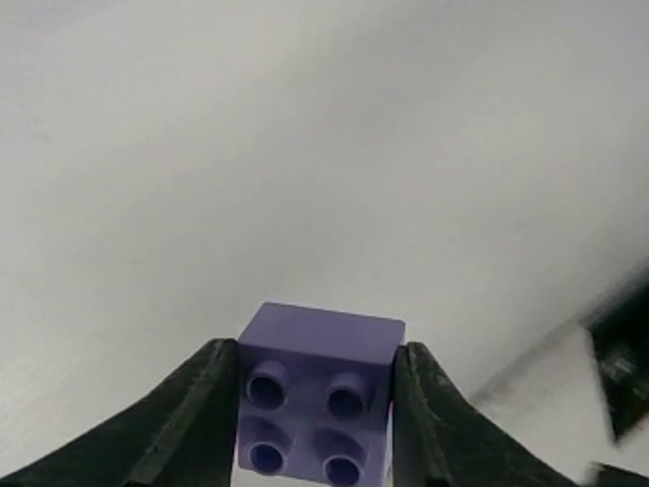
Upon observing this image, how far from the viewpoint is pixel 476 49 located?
1.309 ft

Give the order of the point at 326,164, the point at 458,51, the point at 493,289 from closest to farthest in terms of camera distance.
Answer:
1. the point at 326,164
2. the point at 458,51
3. the point at 493,289

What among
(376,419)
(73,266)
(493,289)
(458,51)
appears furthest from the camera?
(493,289)

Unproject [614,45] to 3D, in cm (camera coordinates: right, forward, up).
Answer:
(18.0, 45.0, 12.2)

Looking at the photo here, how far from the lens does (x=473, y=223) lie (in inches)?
16.77

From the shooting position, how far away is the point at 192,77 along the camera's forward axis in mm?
326

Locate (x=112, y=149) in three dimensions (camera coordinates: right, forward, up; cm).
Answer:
(-9.1, 31.5, 4.0)

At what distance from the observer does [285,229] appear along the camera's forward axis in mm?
366

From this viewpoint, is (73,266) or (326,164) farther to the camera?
(326,164)

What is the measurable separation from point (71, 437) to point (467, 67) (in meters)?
0.277

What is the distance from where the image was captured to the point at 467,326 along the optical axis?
1.451 feet

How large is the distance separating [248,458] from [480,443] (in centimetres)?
6.6

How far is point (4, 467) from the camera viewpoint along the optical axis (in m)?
0.322

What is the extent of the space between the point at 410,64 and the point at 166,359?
0.194 m

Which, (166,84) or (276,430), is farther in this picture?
(166,84)

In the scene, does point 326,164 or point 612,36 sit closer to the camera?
point 326,164

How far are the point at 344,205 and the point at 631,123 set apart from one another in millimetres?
220

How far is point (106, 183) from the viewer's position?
317mm

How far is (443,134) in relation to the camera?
0.400m

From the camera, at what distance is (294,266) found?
14.68 inches

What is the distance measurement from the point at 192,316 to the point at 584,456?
13.30 inches

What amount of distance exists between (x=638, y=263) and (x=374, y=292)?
22.4cm

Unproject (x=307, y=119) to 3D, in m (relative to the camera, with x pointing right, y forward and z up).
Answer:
(-0.008, 0.358, 0.060)
